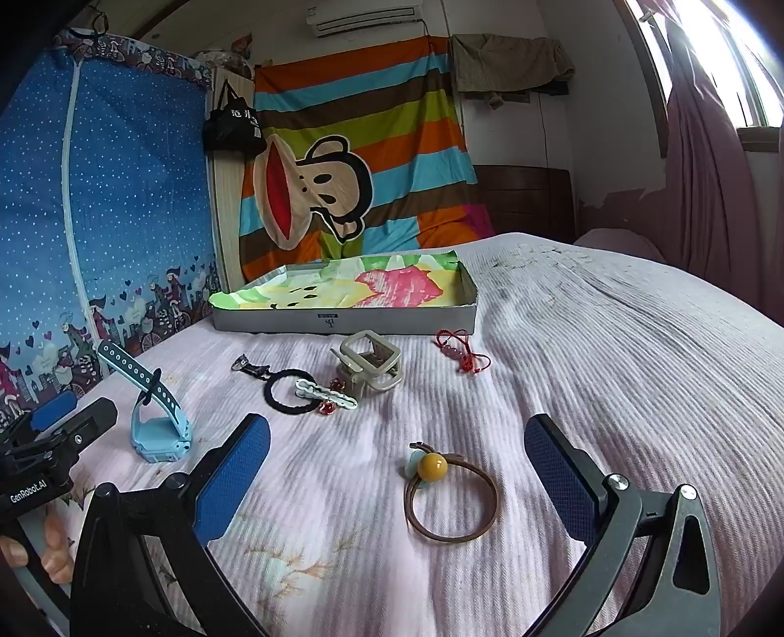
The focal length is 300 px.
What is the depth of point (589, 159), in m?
1.25
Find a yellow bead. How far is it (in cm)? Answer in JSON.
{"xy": [433, 467], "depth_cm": 16.1}
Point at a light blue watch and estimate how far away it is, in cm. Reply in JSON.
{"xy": [159, 422], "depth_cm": 18.9}
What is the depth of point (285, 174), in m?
1.40
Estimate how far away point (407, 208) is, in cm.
146.0
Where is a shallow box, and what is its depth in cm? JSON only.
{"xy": [343, 318], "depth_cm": 33.0}
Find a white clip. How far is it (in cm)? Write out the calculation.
Pixel: (308, 391)
Opposite edges: (295, 386), (357, 407)
Apparent size = sqrt((357 - 295)^2 + (407 - 386)^2) = 65 px
Real size ≈ 5.8 cm
Depth = focal length * real size / apparent size = 300 * 5.8 / 65 = 26.8 cm
